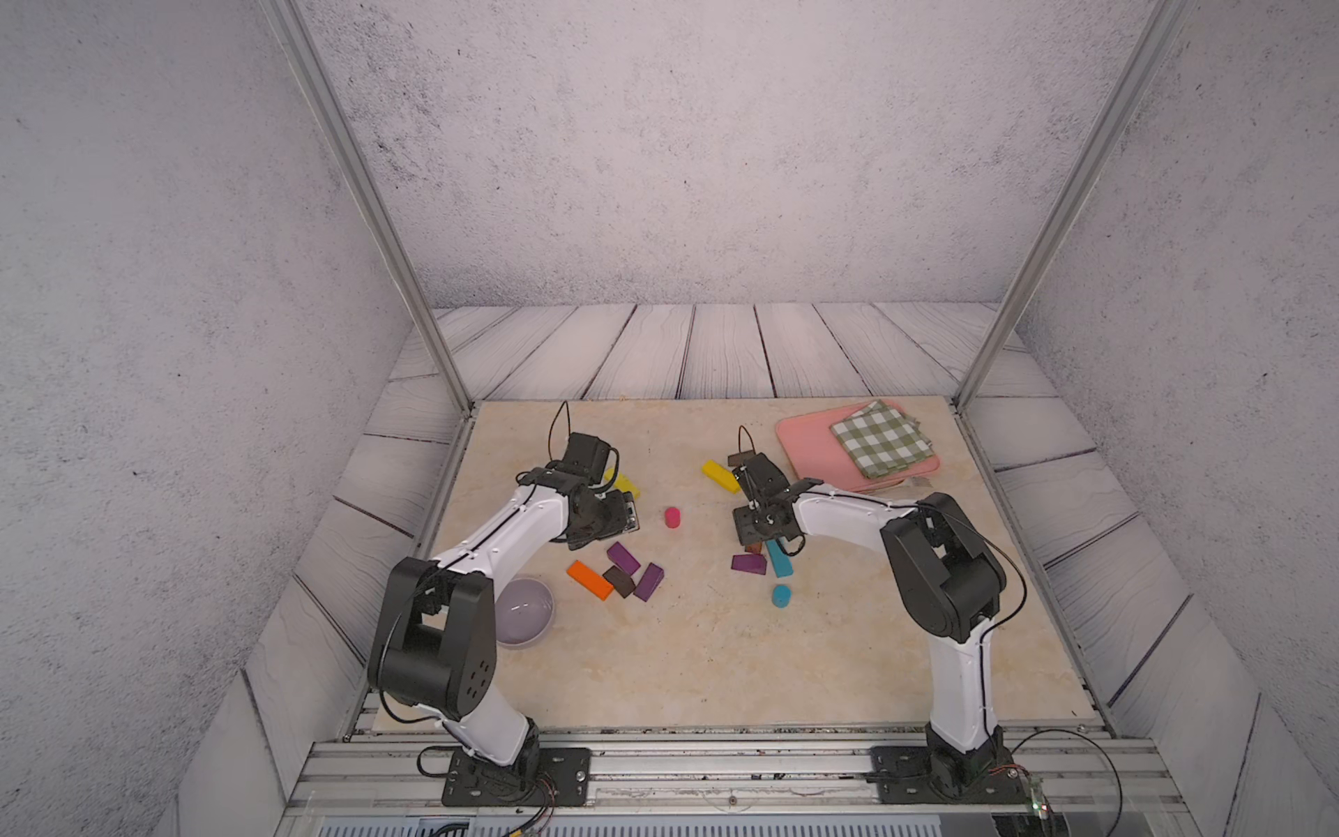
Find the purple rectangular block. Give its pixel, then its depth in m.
(651, 579), 0.936 m
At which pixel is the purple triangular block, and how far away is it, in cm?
(621, 556), 97.3 cm
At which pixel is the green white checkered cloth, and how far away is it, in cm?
(883, 441), 113.9 cm
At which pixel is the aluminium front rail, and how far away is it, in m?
(1088, 778), 0.755 m
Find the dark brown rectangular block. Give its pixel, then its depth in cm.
(621, 583), 93.2 cm
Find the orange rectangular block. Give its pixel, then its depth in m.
(579, 570), 0.960 m
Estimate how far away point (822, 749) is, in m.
0.78
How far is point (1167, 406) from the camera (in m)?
0.74
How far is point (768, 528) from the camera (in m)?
0.77
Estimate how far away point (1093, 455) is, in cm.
88.3
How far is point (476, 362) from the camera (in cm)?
118.7
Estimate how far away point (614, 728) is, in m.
0.81
